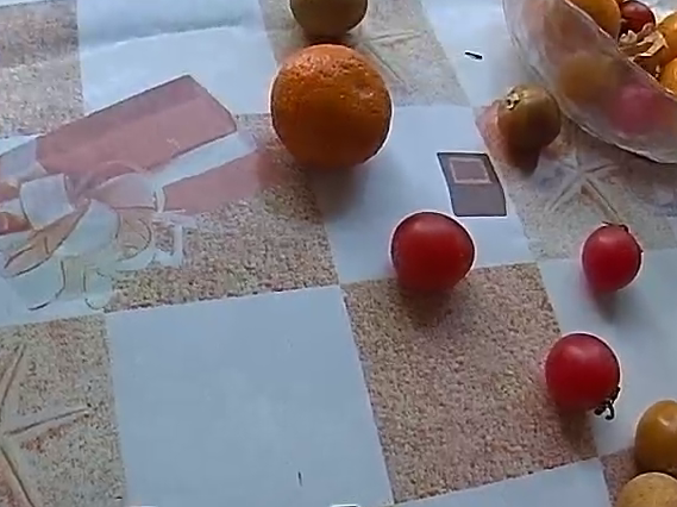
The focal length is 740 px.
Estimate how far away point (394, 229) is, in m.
0.20
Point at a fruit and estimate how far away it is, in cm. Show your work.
Location: (332, 110)
Edge pixels: (271, 105), (392, 105)
Apparent span = 392 - 271 = 121 px
True span ≈ 3.5 cm
Depth = focal length × true span / apparent span = 740 × 3.5 / 121 = 21.4 cm
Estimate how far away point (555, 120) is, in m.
0.22
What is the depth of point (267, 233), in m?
0.21
